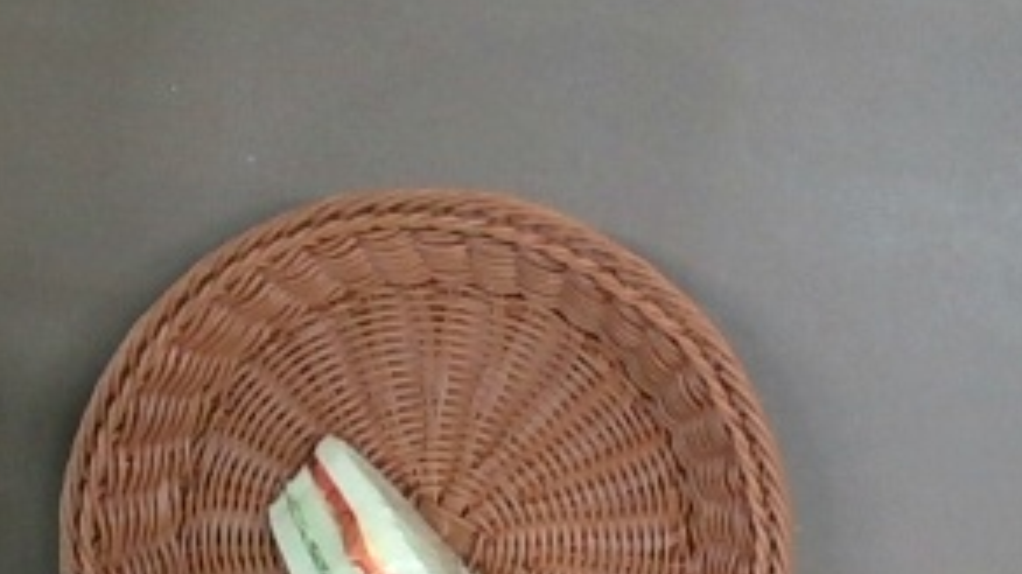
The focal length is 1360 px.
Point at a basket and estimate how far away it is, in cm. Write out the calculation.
Position in the image: (568, 418)
Edge pixels: (64, 544), (785, 544)
Size in the image = 785 - 64 = 721 px
Real size ≈ 29.1 cm
Depth = focal length · real size / size in the image = 1360 · 29.1 / 721 = 54.9 cm
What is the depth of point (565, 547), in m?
0.593
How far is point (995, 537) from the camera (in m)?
0.614
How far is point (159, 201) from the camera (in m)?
0.576
